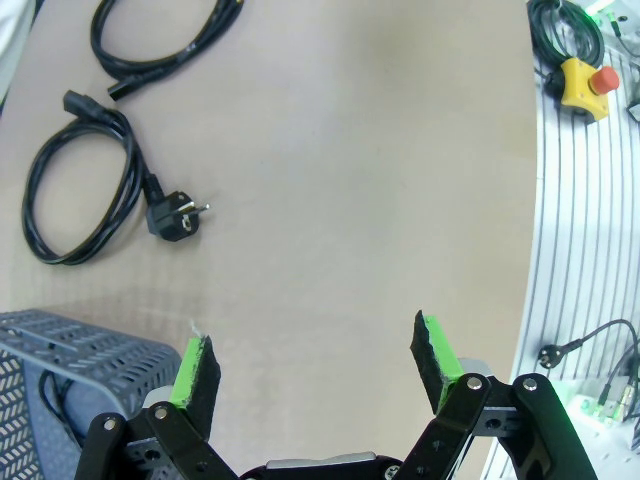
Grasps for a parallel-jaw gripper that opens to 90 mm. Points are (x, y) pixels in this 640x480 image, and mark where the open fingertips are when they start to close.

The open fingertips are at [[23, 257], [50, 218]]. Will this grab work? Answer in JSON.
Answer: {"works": true}

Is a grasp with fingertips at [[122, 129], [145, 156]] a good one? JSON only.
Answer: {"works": false, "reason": "too_narrow"}

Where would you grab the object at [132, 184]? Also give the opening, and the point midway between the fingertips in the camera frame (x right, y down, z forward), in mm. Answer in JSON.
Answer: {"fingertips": [[112, 195], [138, 227]], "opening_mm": 41, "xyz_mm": [-174, -30, 289]}

